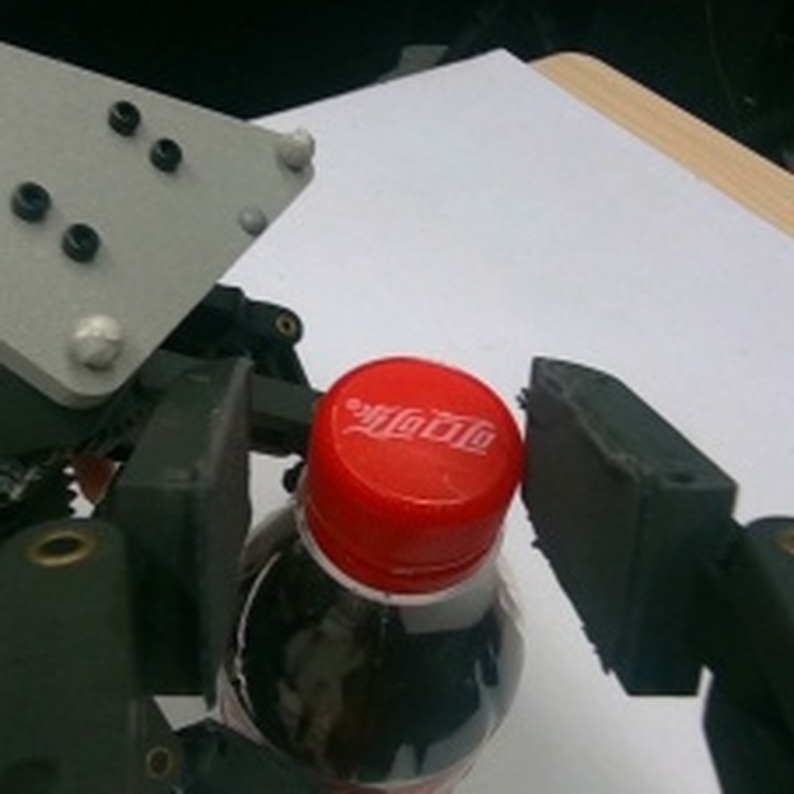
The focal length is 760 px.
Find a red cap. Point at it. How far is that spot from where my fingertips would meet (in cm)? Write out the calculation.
Where the fingertips would meet: at (380, 431), depth ≈ 11.2 cm
Red cap: at (414, 466), depth ≈ 9.4 cm
Forward = object depth - fingertip depth = 9.4 - 11.2 = -1.8 cm
Right of the fingertips ≈ 0.3 cm
Down from the fingertips ≈ 0.3 cm
Distance = √(forward² + right² + down²) = √((-1.8)² + 0.3² + 0.3²) = 1.8 cm
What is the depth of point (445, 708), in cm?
12.5
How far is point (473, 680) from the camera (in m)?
0.121
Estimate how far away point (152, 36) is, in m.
1.161
